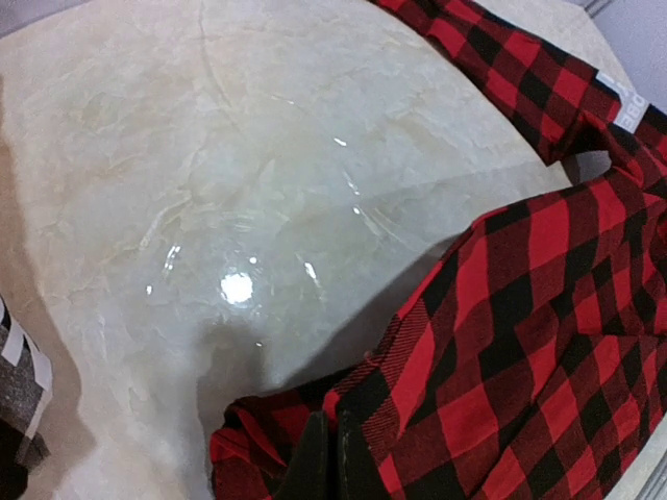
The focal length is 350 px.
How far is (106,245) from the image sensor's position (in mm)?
178

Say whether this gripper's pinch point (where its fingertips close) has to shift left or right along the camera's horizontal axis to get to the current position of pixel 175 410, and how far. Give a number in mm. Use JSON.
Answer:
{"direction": "left", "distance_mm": 87}

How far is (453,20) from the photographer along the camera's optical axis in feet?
0.946

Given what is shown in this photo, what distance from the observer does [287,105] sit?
0.747ft

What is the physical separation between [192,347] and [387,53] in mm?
262

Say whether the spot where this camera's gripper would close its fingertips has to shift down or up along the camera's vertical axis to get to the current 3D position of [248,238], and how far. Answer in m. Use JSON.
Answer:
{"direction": "up", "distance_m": 0.056}

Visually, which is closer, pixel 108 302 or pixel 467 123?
pixel 108 302

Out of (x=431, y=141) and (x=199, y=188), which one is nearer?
(x=199, y=188)

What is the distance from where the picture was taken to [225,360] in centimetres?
18.4

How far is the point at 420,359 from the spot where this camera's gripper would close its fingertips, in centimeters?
5.6

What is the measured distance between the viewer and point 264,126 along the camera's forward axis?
0.721 ft

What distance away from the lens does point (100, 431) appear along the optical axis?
154 mm

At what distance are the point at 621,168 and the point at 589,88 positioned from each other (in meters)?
0.090

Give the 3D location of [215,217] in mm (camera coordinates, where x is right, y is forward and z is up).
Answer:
(-68, 199, 16)

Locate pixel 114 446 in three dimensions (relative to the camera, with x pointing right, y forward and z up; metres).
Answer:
(-0.124, 0.154, -0.115)

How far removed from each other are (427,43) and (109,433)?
384 millimetres

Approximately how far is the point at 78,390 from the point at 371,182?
0.736 feet

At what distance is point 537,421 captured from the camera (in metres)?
0.221

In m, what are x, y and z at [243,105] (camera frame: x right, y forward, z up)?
(-0.058, 0.219, 0.092)

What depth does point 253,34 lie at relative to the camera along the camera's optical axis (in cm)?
23.4

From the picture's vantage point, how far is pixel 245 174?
21.0 cm

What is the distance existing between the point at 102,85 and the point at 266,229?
15.8 cm

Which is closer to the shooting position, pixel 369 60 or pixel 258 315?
pixel 258 315

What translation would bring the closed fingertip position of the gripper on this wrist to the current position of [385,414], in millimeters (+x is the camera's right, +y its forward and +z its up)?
(19, 22, -7)

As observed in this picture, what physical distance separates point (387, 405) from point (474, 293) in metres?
0.100
